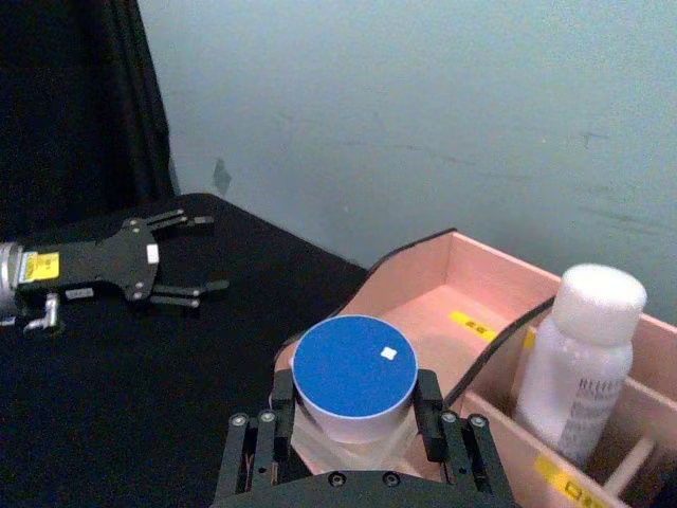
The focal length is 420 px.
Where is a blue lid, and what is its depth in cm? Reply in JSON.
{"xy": [352, 372], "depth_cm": 15.1}
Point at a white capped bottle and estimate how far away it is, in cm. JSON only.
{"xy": [580, 361], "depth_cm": 19.6}
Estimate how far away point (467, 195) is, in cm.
42.6
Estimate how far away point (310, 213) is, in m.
0.63
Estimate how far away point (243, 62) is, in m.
0.62
